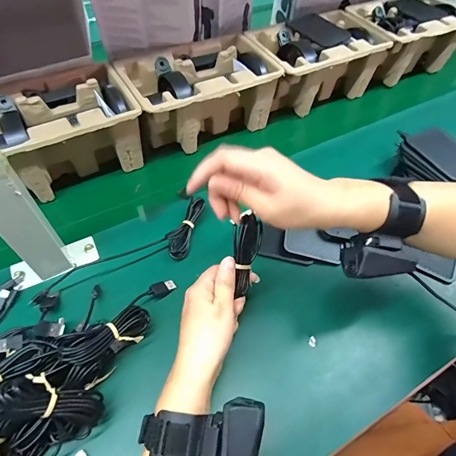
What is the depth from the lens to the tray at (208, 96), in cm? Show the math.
Edges: (139, 105), (283, 69)
Physical size across the line of sight: about 24.4 cm
Size in the image = sqrt((283 - 139)^2 + (105 - 69)^2) = 148 px
Focal length: about 330 px
Distance from the camera = focal length * physical size / size in the image = 330 * 24.4 / 148 = 54.4 cm
